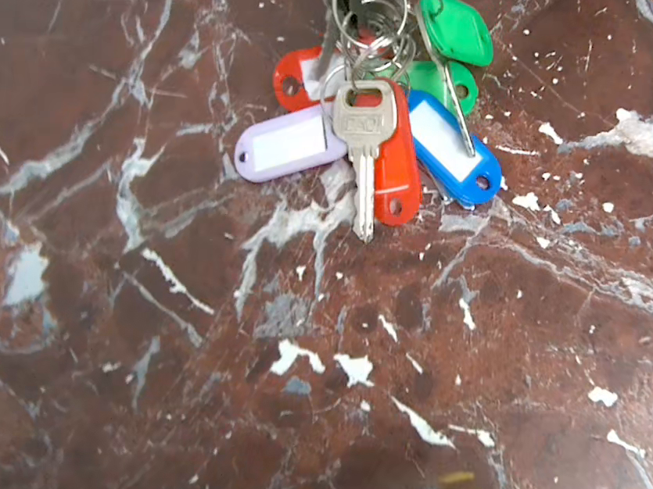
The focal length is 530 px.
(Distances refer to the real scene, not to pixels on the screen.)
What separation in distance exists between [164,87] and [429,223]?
4.75 inches

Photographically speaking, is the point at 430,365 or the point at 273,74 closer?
the point at 430,365

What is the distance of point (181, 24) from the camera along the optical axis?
237mm

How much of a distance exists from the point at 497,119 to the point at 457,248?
0.168ft

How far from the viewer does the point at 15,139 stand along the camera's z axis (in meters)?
0.236

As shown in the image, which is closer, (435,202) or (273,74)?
(435,202)

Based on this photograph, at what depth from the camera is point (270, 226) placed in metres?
0.202

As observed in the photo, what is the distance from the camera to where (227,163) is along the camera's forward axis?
214mm

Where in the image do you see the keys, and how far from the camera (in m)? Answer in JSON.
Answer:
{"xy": [459, 477], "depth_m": 0.164}

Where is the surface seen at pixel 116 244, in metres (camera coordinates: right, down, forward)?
(-0.073, 0.000, 0.214)

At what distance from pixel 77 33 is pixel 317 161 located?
12.3cm

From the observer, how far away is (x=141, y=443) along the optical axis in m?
0.191

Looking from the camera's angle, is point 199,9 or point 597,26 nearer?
point 597,26

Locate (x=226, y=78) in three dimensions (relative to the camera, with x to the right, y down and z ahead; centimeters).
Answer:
(-3.8, -6.3, 22.5)

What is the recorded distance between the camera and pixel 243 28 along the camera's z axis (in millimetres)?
230

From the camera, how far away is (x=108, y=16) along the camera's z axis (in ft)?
0.806

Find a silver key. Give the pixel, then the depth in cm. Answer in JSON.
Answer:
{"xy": [361, 157], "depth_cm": 18.7}

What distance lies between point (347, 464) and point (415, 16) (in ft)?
0.459

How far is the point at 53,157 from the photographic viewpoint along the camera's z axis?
9.08 inches
